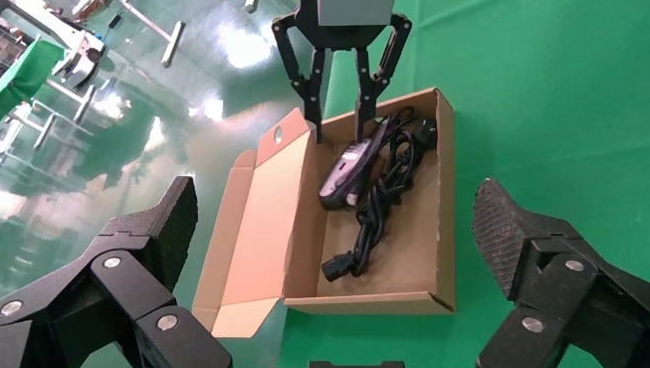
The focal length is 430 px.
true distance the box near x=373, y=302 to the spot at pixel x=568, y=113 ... 27.7cm
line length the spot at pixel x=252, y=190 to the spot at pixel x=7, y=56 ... 554.0cm
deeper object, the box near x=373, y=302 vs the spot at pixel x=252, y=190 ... The spot at pixel x=252, y=190
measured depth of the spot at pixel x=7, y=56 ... 472.7cm
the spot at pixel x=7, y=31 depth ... 463.3cm
